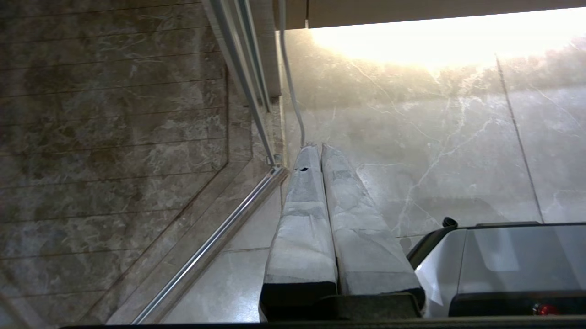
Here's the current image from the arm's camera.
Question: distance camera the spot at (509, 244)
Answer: 39.2 centimeters

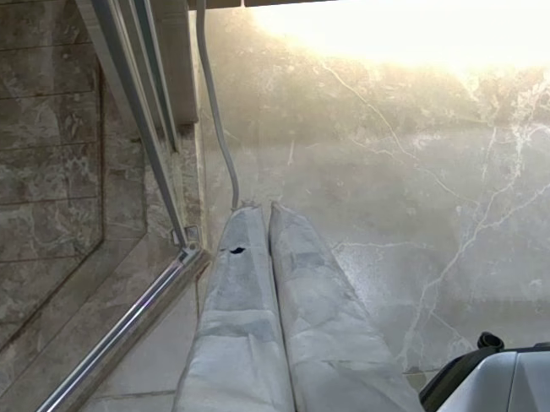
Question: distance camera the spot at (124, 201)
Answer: 68.3 centimeters

